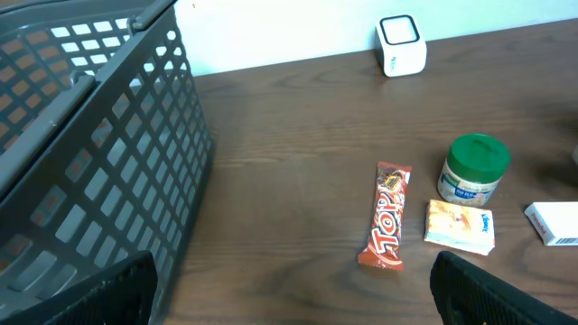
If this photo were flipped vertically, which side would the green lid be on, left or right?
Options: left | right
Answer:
right
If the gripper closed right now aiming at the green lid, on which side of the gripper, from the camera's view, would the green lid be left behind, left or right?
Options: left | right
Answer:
right
